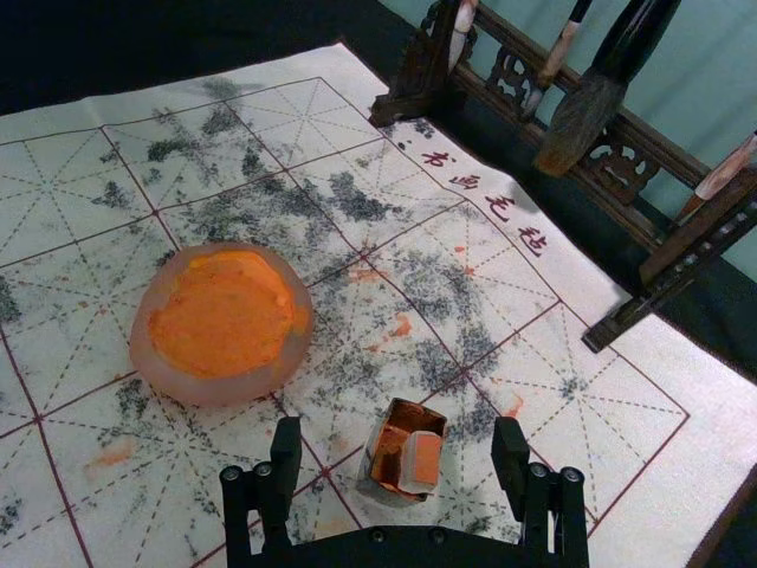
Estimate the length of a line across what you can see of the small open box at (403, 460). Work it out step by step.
Physical span ≈ 3.9 cm
Edges: (394, 492), (419, 404)
Apparent span = √((419 − 394)² + (492 − 404)²) = 91 px
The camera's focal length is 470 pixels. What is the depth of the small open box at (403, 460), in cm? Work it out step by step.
Distance from the camera = focal length × physical span / apparent span = 470 × 3.9 / 91 = 20.1 cm
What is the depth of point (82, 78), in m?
0.374
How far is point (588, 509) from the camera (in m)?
0.238
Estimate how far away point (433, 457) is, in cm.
17.3
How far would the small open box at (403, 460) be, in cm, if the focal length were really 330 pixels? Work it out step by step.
Distance from the camera = focal length × physical span / apparent span = 330 × 3.9 / 91 = 14.1 cm
